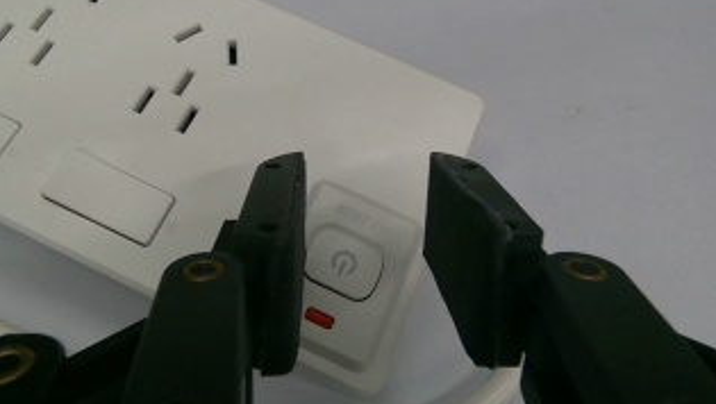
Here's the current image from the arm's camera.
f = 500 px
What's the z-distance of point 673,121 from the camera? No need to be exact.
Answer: roughly 17 cm
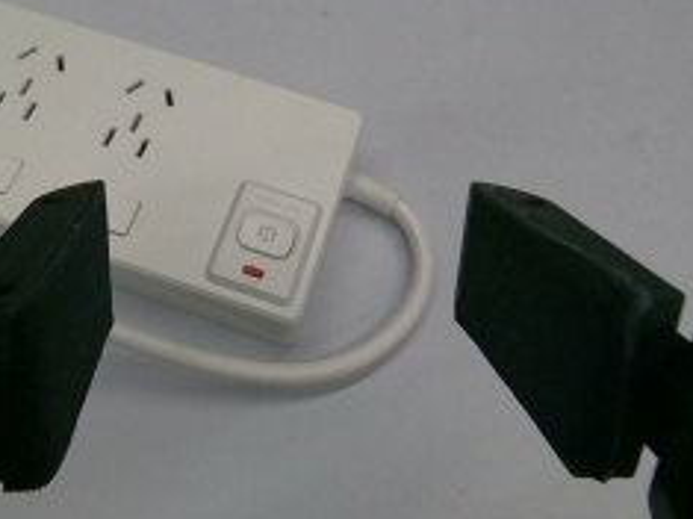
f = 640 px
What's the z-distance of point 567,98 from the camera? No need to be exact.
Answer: roughly 28 cm
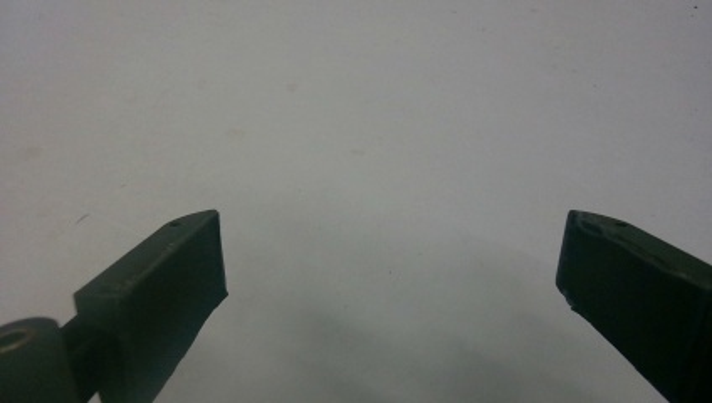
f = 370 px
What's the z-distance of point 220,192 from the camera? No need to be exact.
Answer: roughly 15 cm
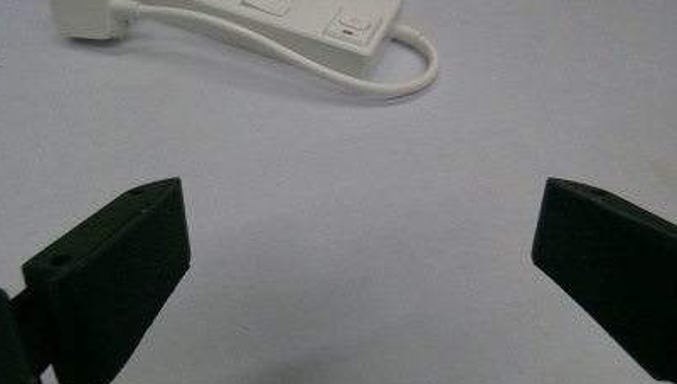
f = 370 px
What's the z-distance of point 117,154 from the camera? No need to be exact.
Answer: roughly 18 cm
